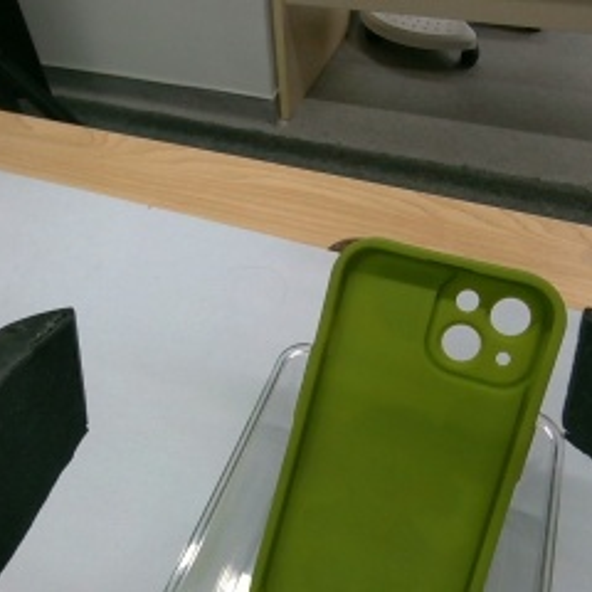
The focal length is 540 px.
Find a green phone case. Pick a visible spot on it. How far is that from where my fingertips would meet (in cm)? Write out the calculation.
Where the fingertips would meet: pixel (317, 326), depth: about 11.2 cm
Green phone case: pixel (415, 413), depth: about 18.5 cm
Ahead = object depth - fingertip depth = 18.5 - 11.2 = 7.3 cm
Right of the fingertips: about 4.0 cm
Down from the fingertips: about 3.4 cm
Total distance = sqrt(ahead^2 + right^2 + down^2) = sqrt(7.3^2 + 4.0^2 + 3.4^2) = 9.0 cm
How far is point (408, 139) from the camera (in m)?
1.465
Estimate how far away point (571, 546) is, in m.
0.217
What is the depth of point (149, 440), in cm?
26.2
